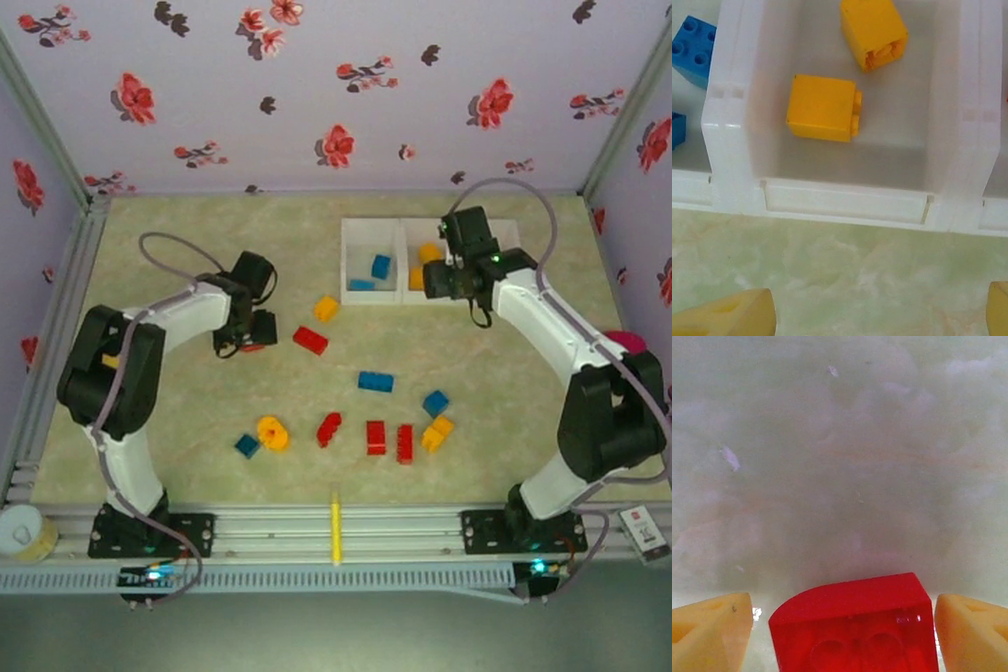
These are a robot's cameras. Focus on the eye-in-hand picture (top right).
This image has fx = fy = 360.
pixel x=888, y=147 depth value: 24 centimeters
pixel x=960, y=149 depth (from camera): 17 centimeters
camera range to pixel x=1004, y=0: 25 centimeters
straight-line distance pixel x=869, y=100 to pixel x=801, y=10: 8 centimeters
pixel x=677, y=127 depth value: 24 centimeters
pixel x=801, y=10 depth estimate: 26 centimeters
